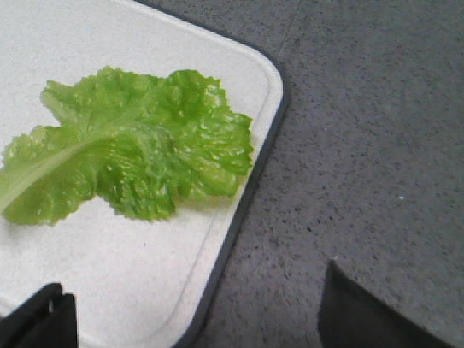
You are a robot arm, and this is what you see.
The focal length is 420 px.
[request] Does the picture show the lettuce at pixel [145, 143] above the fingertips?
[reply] yes
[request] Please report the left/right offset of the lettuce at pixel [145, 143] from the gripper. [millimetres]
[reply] 27 millimetres left
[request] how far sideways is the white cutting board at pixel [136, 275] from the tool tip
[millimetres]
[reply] 31 millimetres left
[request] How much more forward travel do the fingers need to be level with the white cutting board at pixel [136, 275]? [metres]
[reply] ~0.093 metres
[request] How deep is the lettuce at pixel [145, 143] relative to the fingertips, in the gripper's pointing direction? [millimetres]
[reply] ~128 millimetres
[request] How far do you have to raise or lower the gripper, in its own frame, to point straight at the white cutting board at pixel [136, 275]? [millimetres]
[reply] 46 millimetres down
